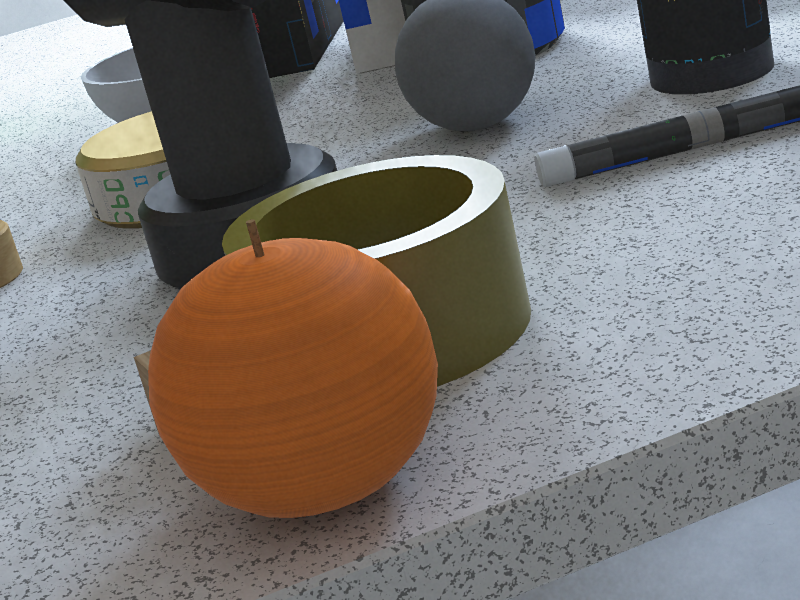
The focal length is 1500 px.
Query: Check which of the spot at pixel (535, 263) and the spot at pixel (418, 108) is farther from the camera.
Result: spot at pixel (418, 108)
Query: How much distance lies between the spot at pixel (351, 136) and the ball at (464, 62), point to point? In cm, please. Roughly is fine. Leave out the unit.
Result: 10
Query: The ball at (464, 62) is how far from the camera? In cm, please. Roughly is fine. Leave out the unit.
Result: 68
Query: Which is nearer to the camera, would you say: the spot at pixel (171, 180) or the spot at pixel (415, 443)?
Result: spot at pixel (415, 443)
Query: What depth does the camera see the spot at pixel (125, 86) at? In cm, please. Roughly is fine. Leave out the unit.
Result: 80
Query: Say the depth of the spot at pixel (351, 136). In cm, please. Roughly is fine. Leave out the unit.
Result: 76
Query: How far is the spot at pixel (636, 553) from me, looking through this camera? In cm, please. Roughly is fine. Leave out the unit.
Result: 163
